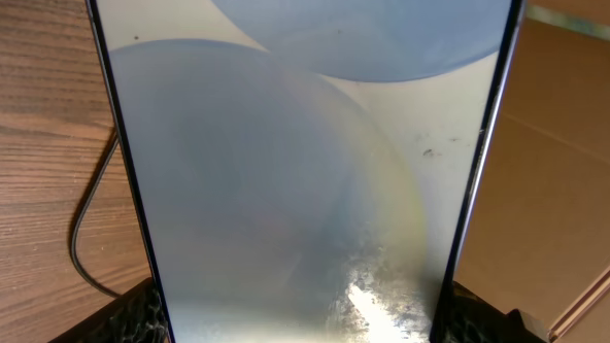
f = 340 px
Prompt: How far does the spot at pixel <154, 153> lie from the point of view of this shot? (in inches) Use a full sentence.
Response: The camera depth at the spot at pixel <154, 153> is 2.9 inches.

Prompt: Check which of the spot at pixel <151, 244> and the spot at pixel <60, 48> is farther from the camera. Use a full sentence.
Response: Of the spot at pixel <151, 244> and the spot at pixel <60, 48>, the more distant from the viewpoint is the spot at pixel <60, 48>.

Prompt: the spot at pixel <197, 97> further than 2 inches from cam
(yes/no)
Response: Yes

